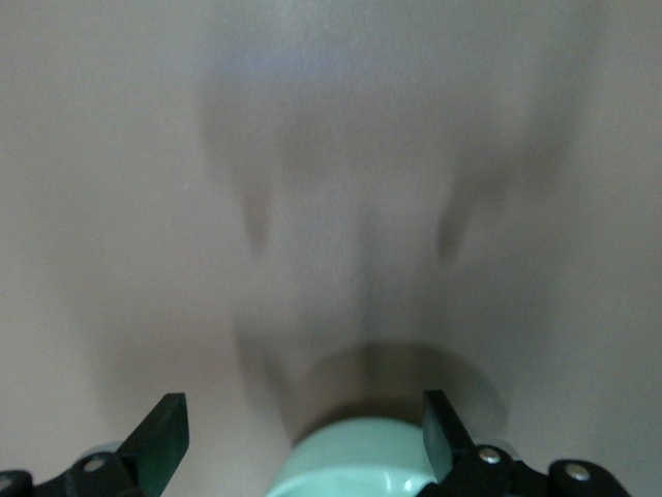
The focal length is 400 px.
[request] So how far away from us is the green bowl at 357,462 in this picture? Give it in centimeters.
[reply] 17.6
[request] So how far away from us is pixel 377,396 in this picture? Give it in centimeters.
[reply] 22.6
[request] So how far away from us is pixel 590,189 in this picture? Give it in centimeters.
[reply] 17.2
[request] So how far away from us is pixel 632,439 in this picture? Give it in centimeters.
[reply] 22.2
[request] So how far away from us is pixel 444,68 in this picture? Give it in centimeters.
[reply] 15.9
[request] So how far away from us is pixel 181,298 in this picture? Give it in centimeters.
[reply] 21.3
